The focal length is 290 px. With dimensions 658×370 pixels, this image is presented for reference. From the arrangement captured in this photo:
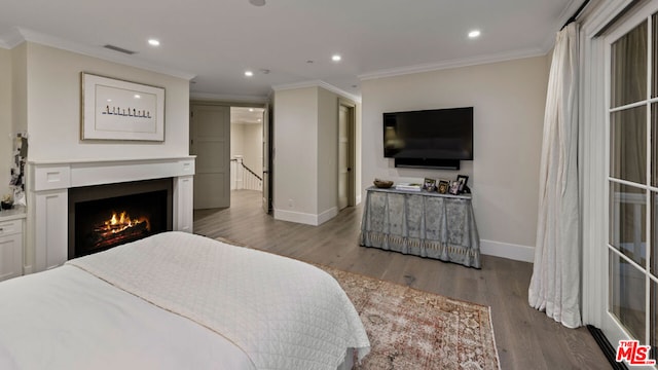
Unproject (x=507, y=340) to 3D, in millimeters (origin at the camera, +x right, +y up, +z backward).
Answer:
(1250, -1091, -2002)

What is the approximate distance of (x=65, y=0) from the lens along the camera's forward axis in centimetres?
229

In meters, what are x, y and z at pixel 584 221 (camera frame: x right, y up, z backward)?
(1.92, -0.27, -2.15)

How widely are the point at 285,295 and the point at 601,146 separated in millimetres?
2393

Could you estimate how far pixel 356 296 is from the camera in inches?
101

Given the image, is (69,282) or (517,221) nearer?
(69,282)

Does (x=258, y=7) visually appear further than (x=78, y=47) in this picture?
No

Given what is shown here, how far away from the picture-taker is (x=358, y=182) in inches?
279

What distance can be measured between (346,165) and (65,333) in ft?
18.5

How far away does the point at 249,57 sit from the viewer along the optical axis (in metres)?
3.60

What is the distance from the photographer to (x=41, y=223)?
2.88 meters

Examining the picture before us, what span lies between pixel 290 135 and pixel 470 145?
298 cm

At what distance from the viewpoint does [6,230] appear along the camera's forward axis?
275 cm

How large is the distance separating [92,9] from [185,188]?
2.45 metres

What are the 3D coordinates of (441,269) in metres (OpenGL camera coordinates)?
(1.26, -0.95, -3.20)

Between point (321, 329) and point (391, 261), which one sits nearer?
point (321, 329)

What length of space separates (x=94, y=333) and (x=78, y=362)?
147 millimetres

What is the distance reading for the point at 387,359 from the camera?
179cm

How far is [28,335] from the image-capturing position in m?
1.01

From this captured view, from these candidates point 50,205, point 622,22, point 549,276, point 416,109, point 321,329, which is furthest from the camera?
point 416,109

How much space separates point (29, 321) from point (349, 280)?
7.54 feet

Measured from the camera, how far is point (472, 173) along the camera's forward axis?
3.65 m

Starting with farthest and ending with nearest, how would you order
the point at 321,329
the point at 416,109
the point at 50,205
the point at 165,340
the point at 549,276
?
the point at 416,109 → the point at 50,205 → the point at 549,276 → the point at 321,329 → the point at 165,340
